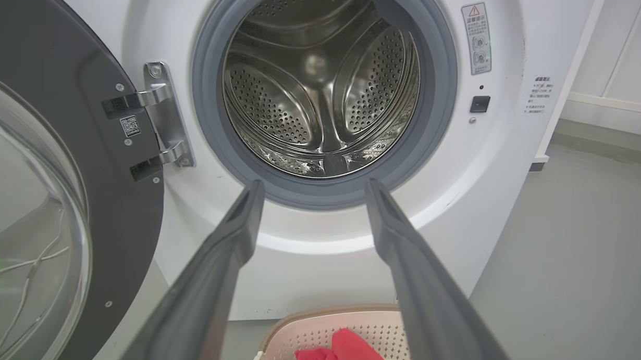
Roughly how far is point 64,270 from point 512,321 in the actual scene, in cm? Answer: 78.3 cm
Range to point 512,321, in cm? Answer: 55.9 cm
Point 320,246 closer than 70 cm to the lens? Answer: yep
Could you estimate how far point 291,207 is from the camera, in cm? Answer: 42.1 cm
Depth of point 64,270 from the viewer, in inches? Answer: 9.5 in
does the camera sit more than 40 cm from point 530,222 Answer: yep
